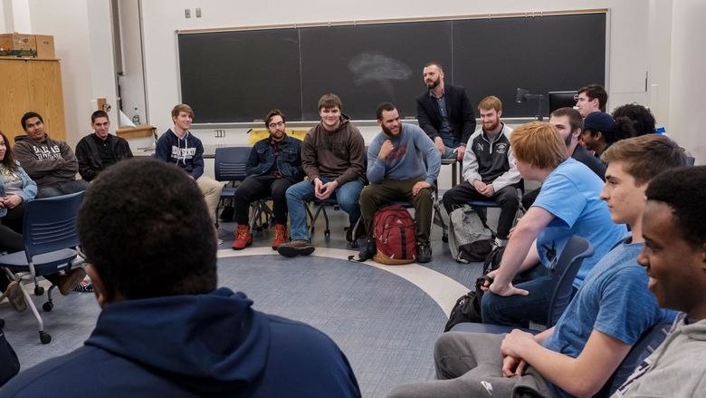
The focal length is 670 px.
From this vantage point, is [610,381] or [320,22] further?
[320,22]

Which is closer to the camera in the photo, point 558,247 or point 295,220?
point 558,247

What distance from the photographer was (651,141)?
1.92m

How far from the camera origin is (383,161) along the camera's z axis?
5.72 m

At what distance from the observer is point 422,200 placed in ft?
18.5

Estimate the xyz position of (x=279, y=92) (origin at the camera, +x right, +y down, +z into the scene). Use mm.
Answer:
(-935, -1354, 8477)

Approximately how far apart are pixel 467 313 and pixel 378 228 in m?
2.59

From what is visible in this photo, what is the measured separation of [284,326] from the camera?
1.10 metres

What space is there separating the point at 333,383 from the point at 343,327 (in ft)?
9.64

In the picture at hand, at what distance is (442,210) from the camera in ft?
24.6

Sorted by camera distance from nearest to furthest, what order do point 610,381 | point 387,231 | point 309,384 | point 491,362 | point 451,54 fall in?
point 309,384, point 610,381, point 491,362, point 387,231, point 451,54

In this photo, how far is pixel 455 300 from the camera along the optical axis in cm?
443

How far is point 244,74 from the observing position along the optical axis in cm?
855

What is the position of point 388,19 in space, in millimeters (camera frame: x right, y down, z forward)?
(430, -2157, 8047)

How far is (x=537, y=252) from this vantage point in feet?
9.64

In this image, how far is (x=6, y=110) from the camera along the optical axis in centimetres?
735

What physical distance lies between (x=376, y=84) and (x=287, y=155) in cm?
218

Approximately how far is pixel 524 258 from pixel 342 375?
5.70 ft

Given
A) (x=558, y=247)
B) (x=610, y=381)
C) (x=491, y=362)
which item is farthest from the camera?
(x=558, y=247)

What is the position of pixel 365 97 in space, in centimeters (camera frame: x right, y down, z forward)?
(15, -125, 823)

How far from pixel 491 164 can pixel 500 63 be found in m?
2.46

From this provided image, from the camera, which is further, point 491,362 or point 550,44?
point 550,44

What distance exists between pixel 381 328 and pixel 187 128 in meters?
3.71
